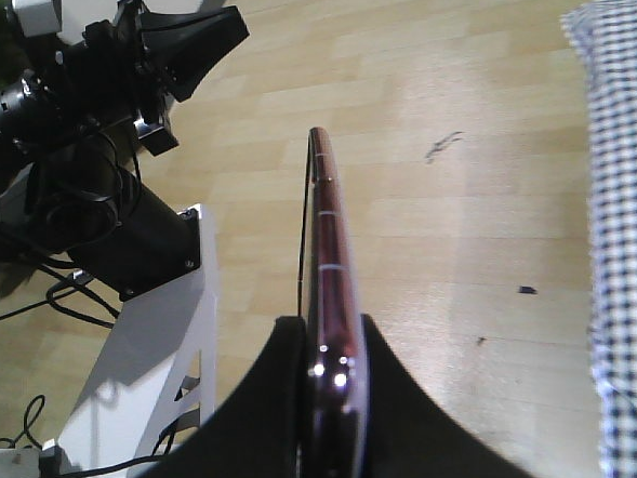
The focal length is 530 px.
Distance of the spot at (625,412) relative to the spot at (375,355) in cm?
56.6
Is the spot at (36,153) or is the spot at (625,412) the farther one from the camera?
spot at (625,412)
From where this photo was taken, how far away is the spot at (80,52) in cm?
36.0
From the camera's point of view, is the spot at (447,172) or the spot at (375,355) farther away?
spot at (447,172)
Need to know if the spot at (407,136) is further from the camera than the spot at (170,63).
yes
